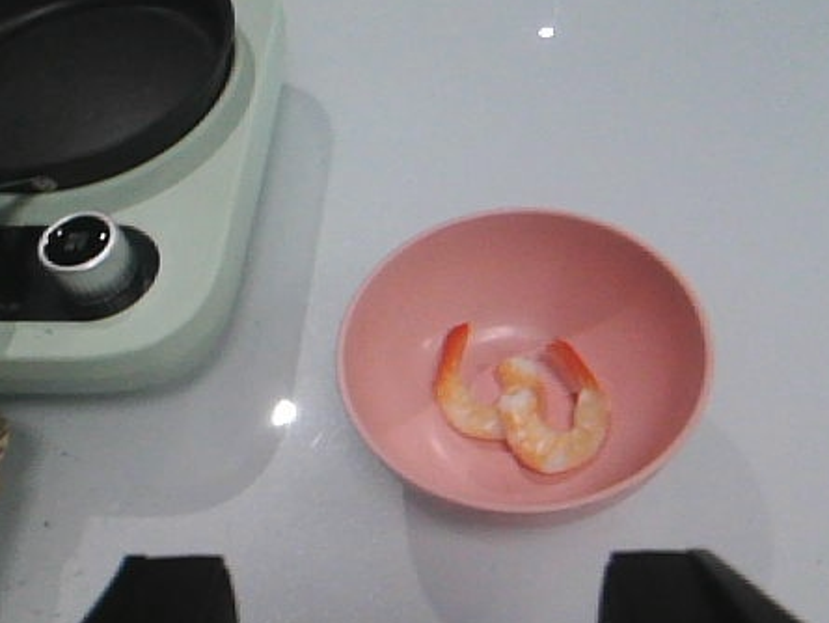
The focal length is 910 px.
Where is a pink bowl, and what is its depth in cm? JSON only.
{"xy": [533, 275], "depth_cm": 38.4}
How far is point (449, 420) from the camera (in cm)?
37.5
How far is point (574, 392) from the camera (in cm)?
37.0
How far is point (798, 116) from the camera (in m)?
0.461
